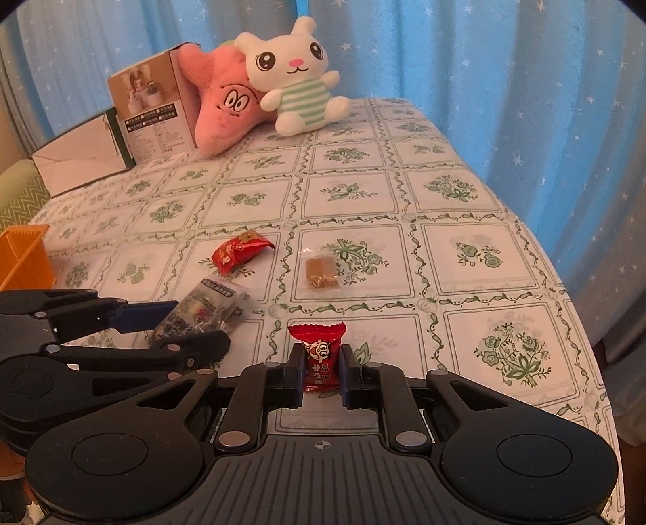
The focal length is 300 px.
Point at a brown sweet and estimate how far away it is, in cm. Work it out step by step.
Position in the image: (321, 271)
Edges: (306, 274), (335, 270)
Apparent size = √((335 - 306)² + (274 - 270)²) = 29 px
Real size ≈ 2.1 cm
Depth = focal length · real size / apparent size = 300 · 2.1 / 29 = 21.7 cm
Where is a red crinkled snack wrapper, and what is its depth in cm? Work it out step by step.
Position in the image: (241, 250)
Edges: (214, 265), (264, 237)
Apparent size = √((264 - 214)² + (265 - 237)²) = 57 px
Real size ≈ 4.6 cm
Depth = focal length · real size / apparent size = 300 · 4.6 / 57 = 24.2 cm
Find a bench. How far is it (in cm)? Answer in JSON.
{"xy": [464, 242], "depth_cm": 22.0}
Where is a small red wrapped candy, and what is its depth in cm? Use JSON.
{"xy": [318, 355], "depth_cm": 13.1}
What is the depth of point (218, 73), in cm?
36.0
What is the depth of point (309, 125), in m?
0.379
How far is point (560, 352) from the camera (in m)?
0.146
